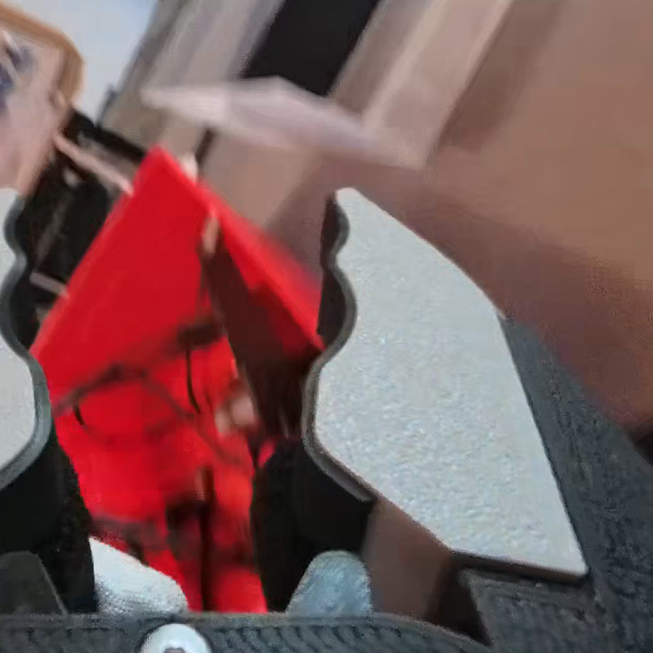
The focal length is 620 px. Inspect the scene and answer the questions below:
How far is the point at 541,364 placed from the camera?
0.305ft

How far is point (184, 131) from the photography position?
0.703m

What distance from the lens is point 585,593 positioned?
6.9 cm

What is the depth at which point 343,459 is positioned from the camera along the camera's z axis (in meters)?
0.075

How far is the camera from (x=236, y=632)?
55 mm

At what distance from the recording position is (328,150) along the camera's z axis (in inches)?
17.42
